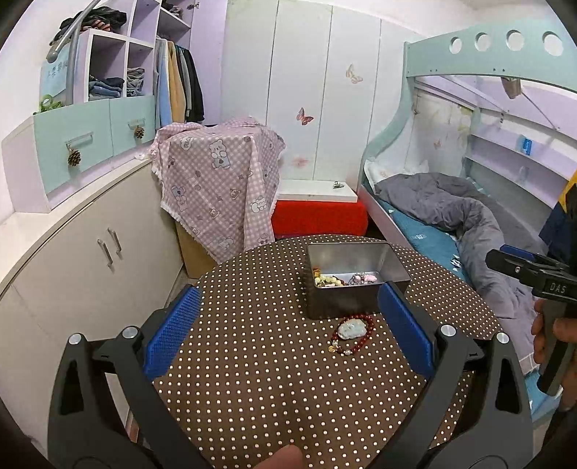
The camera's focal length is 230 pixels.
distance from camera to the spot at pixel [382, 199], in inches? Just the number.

55.0

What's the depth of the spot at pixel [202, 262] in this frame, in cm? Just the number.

120.4

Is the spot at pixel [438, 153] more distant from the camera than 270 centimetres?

No.

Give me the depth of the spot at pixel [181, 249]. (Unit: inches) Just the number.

47.4

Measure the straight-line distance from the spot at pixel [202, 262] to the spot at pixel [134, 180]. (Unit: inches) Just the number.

24.6

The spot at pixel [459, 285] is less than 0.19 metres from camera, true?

No.

